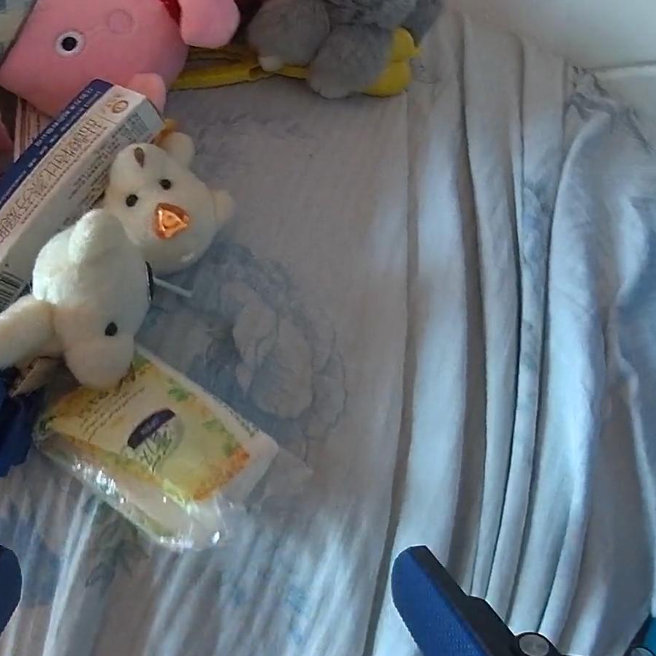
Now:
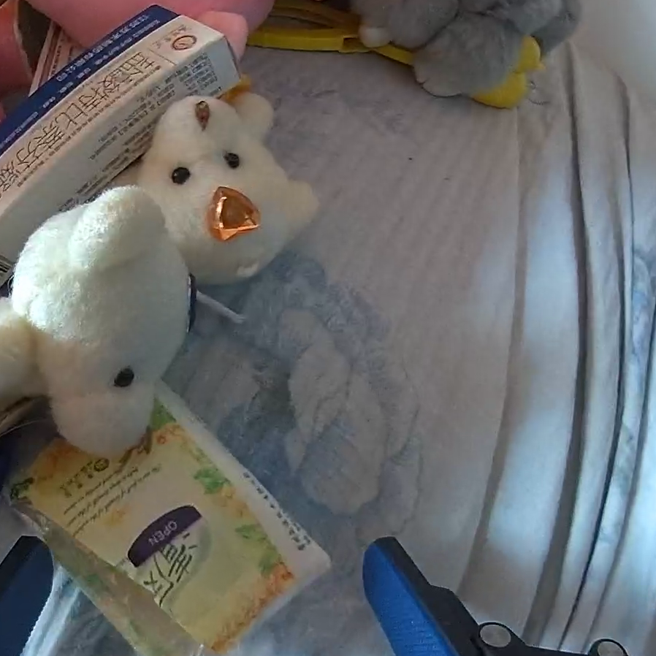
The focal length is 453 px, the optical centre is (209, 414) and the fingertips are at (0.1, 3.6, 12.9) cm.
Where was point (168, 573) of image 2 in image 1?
[156, 450]
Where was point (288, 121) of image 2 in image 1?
[212, 146]
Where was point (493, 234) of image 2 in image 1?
[385, 196]
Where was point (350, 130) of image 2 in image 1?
[260, 143]
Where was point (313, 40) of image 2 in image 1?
[227, 75]
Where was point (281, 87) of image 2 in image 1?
[204, 120]
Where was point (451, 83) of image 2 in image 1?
[340, 86]
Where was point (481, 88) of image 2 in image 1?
[363, 84]
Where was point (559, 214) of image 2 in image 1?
[441, 168]
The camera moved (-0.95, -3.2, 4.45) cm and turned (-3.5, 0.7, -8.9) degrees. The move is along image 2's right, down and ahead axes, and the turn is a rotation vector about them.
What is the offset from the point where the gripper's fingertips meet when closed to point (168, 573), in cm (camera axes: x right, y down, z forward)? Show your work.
Match in image 1: (156, 450)
Lens distortion: small
Corrected for the turn = (156, 450) rotated by (3.5, -0.7, 8.9) degrees = (148, 413)
Shift in y = 413 − 573 = -160 px
Pixels from centre = 413 − 414 = -1 px
Depth = (focal length × move down − pixels from centre × move ahead) / shift = (453 × (-3.2) − (-1) × 4.45) / (-160) = (-1449.6 − (-4.45)) / (-160) = -1445.15 / (-160) = 9.0 cm
Right of the camera = (x − centre x) × depth / focal length = (168 − 209) × 9.0 / 453 = -0.8 cm
Down from the camera = (y − centre y) × depth / focal length = (573 − 414) × 9.0 / 453 = 3.2 cm
From the fingertips = (right, down, depth) − fingertips = (-0.8, 3.2, 9.0) − (0.1, 3.6, 12.9) = (-0.9, -0.4, -3.9) cm
If I closed now, would that point be between the fingertips? maybe
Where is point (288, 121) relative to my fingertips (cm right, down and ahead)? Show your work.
Match in image 1: (212, 146)
Lens distortion: too large to triangulate
Depth by eye ≈ 14.3 cm
Right of the camera ≈ 3.0 cm
Down from the camera ≈ -11.1 cm
From the fingertips = (right, down, depth) − fingertips = (3.0, -11.1, 14.3) − (0.1, 3.6, 12.9) = (2.9, -14.7, 1.4) cm
If I closed now, would that point be between the fingertips? no
